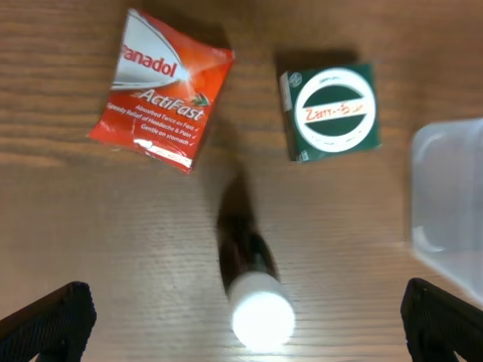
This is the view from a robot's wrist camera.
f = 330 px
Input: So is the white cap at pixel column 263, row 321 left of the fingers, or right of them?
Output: right
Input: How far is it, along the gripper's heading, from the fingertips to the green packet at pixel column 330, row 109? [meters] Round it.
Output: 0.16 m
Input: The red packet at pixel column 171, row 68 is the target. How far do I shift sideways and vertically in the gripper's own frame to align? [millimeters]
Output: left: 43 mm; up: 46 mm
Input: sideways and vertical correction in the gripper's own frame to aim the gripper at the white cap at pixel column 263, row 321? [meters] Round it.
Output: right: 0.01 m; down: 0.05 m
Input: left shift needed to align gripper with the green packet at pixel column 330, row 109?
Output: no
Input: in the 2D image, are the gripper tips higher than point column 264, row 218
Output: no
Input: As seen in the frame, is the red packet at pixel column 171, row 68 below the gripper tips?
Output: no
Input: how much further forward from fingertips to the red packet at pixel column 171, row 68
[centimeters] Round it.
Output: 14 cm
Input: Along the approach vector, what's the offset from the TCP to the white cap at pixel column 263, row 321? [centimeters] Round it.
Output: 4 cm
